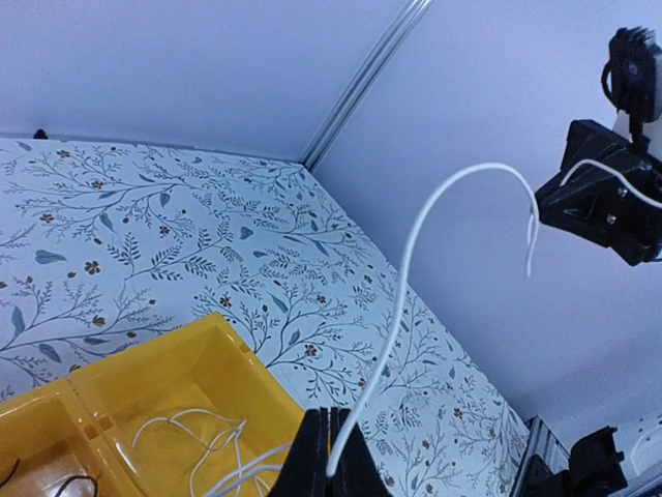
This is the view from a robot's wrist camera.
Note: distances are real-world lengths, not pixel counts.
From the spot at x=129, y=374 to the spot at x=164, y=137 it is 0.456 metres.
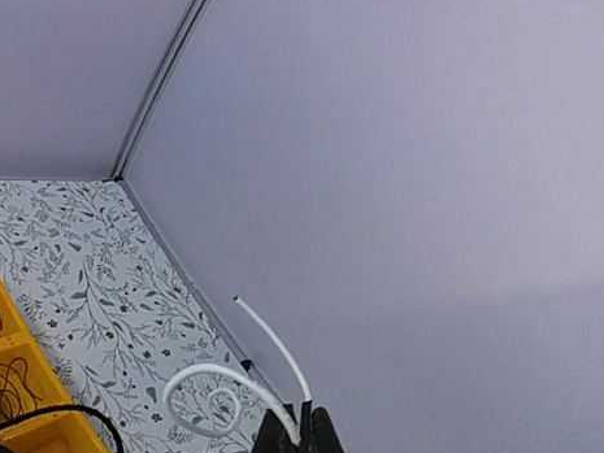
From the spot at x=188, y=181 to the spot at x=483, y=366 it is 0.703 metres.
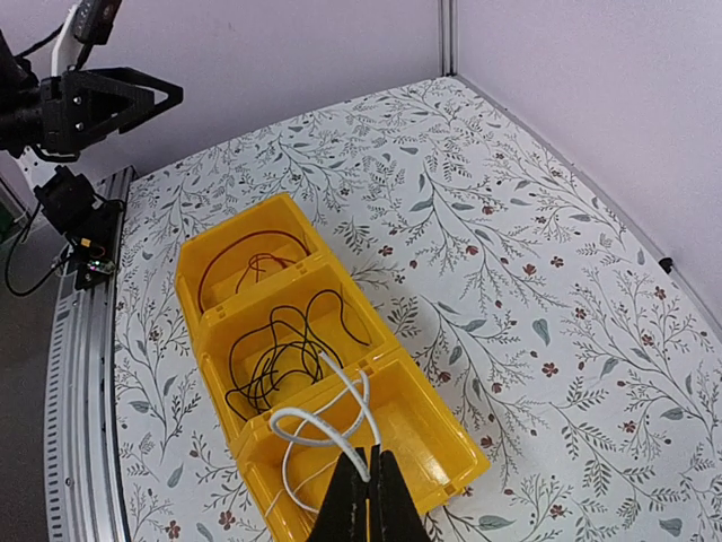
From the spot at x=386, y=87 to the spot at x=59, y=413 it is 0.850 metres.
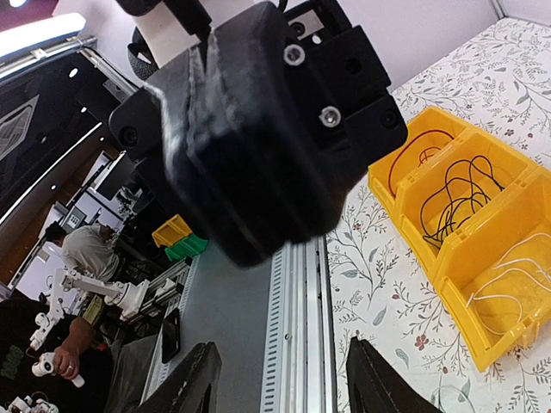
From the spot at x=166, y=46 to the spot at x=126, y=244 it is 3.571 metres.
